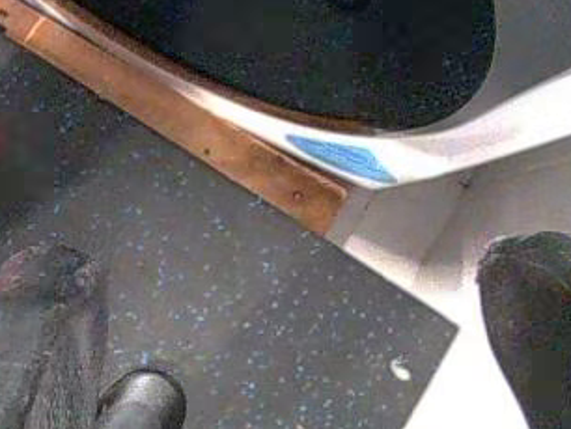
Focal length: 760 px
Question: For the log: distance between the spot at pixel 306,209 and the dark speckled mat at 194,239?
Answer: Measured point to point, the spot at pixel 306,209 and the dark speckled mat at 194,239 are 13.1 cm apart.

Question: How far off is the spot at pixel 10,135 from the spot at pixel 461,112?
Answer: The straight-line distance between the spot at pixel 461,112 and the spot at pixel 10,135 is 40.6 cm.

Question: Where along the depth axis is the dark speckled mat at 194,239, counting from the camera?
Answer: Relative to the camera, the dark speckled mat at 194,239 sits at a depth of 65.4 cm.

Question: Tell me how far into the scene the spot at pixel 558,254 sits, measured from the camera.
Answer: The camera sees the spot at pixel 558,254 at a depth of 9.1 cm.

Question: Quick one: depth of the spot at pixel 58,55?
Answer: Measured from the camera, the spot at pixel 58,55 is 70.7 cm away.

